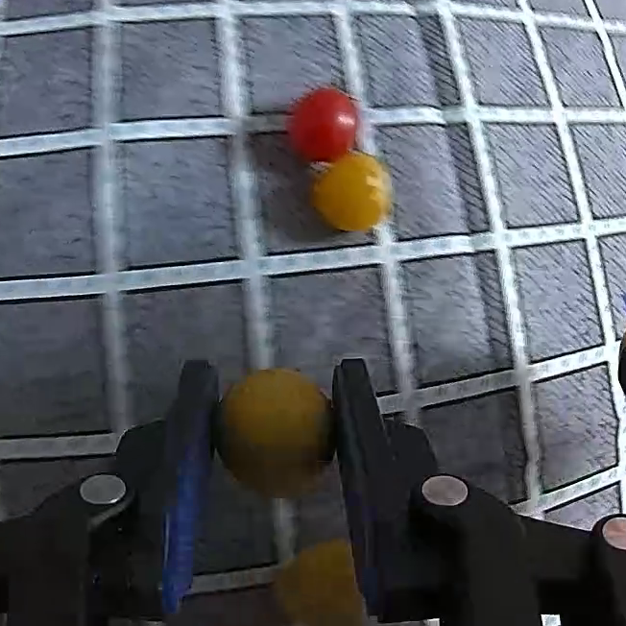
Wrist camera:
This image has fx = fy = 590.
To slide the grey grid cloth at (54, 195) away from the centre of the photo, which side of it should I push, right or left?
Right.
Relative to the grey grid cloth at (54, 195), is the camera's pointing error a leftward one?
No.
